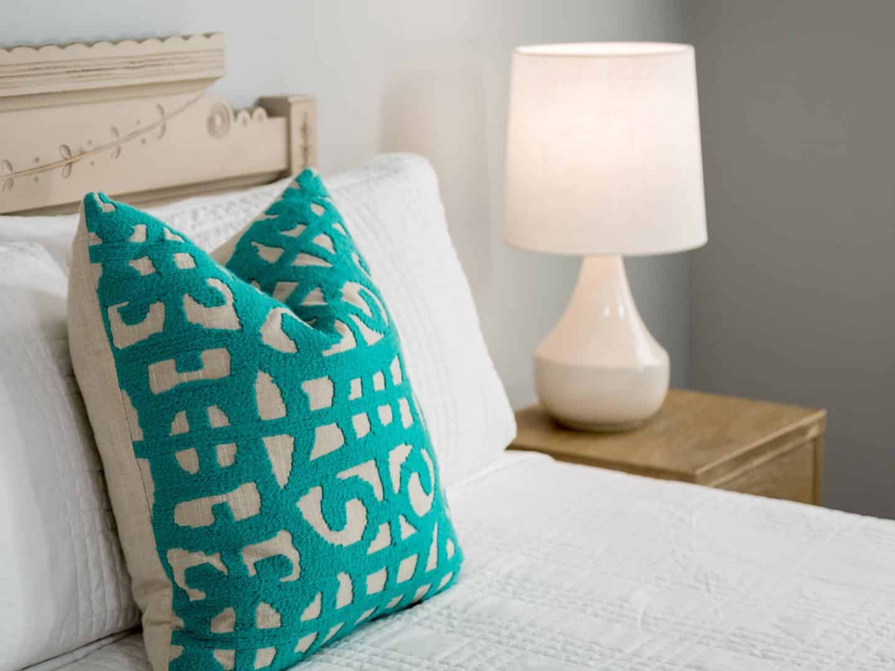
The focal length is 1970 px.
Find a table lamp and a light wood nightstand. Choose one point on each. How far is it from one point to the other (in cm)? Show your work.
Table lamp: at (605, 210), depth ≈ 244.7 cm
Light wood nightstand: at (700, 444), depth ≈ 249.0 cm
Difference in the image plane ≈ 31.8 cm
Depth difference = 249.0 - 244.7 = 4.3 cm
Distance = sqrt(difference in the image plane^2 + depth difference^2) = sqrt(31.8^2 + 4.3^2) = 32.1 cm
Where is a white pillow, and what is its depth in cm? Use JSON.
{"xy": [403, 278], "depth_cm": 212.7}
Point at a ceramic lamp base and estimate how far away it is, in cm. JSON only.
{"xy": [601, 356], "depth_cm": 250.7}
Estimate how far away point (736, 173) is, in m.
3.089
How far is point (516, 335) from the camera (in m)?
2.827
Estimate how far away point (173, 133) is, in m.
2.193
